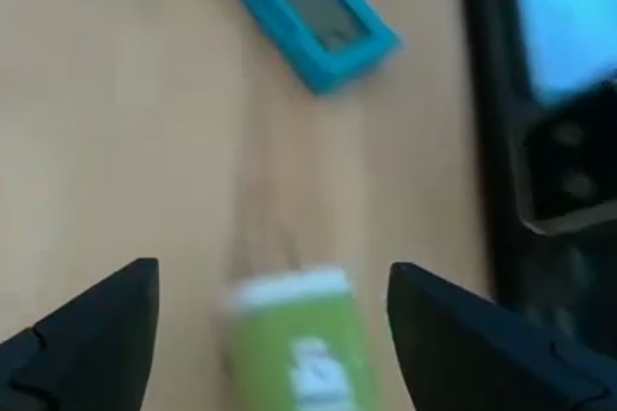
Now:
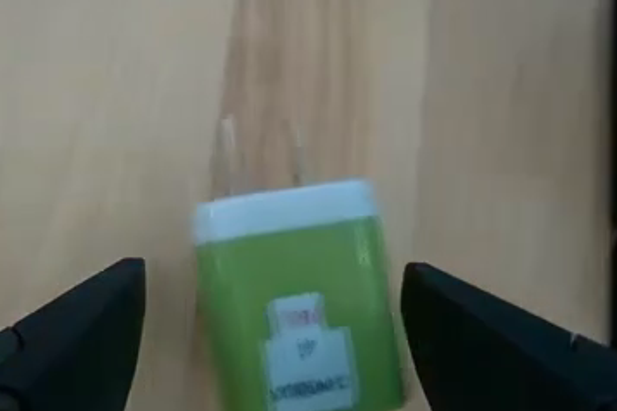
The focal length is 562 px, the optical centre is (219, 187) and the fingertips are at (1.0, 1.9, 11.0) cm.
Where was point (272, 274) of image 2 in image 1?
[290, 328]
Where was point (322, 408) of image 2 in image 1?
out of view
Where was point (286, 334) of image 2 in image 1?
[306, 365]
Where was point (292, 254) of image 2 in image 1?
[303, 315]
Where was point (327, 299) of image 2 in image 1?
[330, 344]
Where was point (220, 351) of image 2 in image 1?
[257, 379]
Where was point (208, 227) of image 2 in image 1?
[238, 298]
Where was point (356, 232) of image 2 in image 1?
[341, 301]
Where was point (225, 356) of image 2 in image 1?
[262, 382]
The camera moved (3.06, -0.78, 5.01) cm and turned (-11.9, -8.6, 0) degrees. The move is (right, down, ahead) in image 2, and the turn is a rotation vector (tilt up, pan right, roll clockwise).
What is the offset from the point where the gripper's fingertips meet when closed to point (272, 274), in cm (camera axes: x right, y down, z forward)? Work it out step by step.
Same point in image 1: (290, 328)
Lens distortion: small
Corrected for the turn = (290, 328) rotated by (11.9, 8.6, 0) degrees = (375, 211)
Shift in x = 375 − 272 = 103 px
Pixels from centre = 375 − 219 = 156 px
Depth = (focal length × move right − pixels from centre × move ahead) ÷ shift = (562 × 3.06 − 156 × 5.01) ÷ 103 = (1719.72 − 781.56) ÷ 103 = 938.16 ÷ 103 = 9.1 cm
Right of the camera = (x − centre x) × depth ÷ focal length = (272 − 219) × 9.1 ÷ 562 = 0.9 cm
Down from the camera = (y − centre y) × depth ÷ focal length = (274 − 187) × 9.1 ÷ 562 = 1.4 cm
From the fingertips = (right, down, depth) − fingertips = (0.9, 1.4, 9.1) − (1.0, 1.9, 11.0) = (-0.1, -0.5, -1.9) cm
If I closed now, would that point be between the fingertips? maybe
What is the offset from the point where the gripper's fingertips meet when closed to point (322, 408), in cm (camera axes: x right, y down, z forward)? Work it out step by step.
Same point in image 1: out of view, so can't triangulate
Depth by eye ≈ 9.0 cm
Right of the camera = (x − centre x) × depth ÷ focal length = (322 − 219) × 9.0 ÷ 562 = 1.6 cm
Down from the camera = (y − centre y) × depth ÷ focal length = (408 − 187) × 9.0 ÷ 562 = 3.5 cm
From the fingertips = (right, down, depth) − fingertips = (1.6, 3.5, 9.0) − (1.0, 1.9, 11.0) = (0.6, 1.6, -2.0) cm
If I closed now, would that point be between the fingertips? yes
